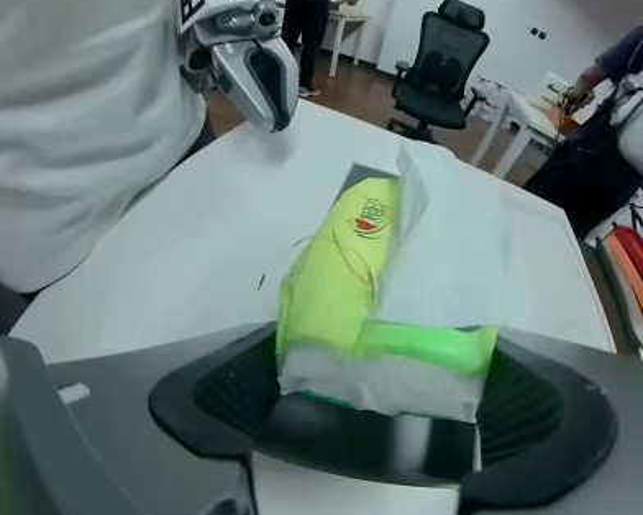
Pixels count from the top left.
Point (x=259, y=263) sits 0.23m from the camera.
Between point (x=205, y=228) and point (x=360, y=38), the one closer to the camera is point (x=205, y=228).
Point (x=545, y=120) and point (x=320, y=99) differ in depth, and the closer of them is point (x=545, y=120).
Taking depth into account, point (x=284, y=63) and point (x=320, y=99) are 2.20m apart.
